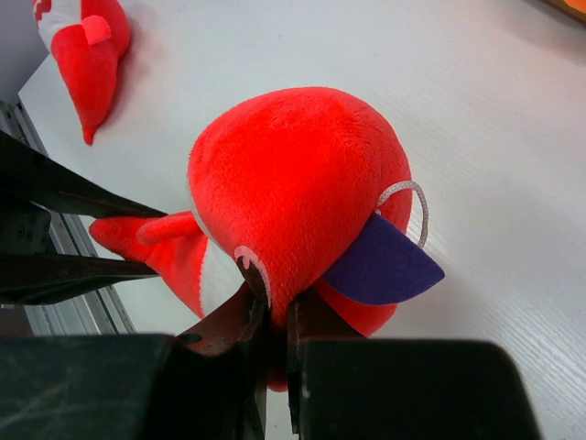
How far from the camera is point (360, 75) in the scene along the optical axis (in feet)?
1.150

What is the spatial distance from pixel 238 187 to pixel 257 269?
0.091 feet

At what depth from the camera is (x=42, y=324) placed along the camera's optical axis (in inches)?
17.56

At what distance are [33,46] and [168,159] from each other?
424 mm

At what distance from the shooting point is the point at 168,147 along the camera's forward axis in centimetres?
43.5

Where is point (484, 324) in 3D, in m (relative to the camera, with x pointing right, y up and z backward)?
(0.136, -0.073, -0.257)

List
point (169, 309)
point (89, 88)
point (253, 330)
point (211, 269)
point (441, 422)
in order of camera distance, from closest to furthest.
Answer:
1. point (441, 422)
2. point (253, 330)
3. point (211, 269)
4. point (169, 309)
5. point (89, 88)

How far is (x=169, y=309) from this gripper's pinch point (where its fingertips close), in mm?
267

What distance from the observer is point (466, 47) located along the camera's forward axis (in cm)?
31.3

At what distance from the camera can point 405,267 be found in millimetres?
123

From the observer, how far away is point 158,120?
45.5 cm

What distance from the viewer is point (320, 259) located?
10.7cm

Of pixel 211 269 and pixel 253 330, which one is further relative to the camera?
pixel 211 269

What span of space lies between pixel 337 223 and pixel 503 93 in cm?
26.1

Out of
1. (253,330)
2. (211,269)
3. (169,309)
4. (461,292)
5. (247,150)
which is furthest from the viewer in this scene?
(169,309)

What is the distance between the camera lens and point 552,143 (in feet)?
0.876

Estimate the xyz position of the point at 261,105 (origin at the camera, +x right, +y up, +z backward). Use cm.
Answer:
(-1.2, 4.2, -12.9)

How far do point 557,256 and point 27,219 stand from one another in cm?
34.5

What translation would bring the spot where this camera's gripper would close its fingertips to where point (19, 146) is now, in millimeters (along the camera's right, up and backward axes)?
(-133, 58, -30)

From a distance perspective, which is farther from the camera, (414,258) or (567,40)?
(567,40)

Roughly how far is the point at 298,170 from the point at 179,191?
0.327 m

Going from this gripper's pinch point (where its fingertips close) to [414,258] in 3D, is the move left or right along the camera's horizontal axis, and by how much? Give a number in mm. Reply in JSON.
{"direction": "right", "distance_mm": 46}

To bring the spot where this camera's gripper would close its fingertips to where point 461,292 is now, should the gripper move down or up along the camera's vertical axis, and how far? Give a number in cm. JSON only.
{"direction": "down", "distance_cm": 3.3}

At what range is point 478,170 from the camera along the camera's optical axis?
284 mm

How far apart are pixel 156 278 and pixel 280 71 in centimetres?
26.3

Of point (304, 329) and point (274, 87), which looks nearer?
point (304, 329)

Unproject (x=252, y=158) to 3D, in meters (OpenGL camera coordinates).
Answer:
(-0.014, 0.021, -0.117)
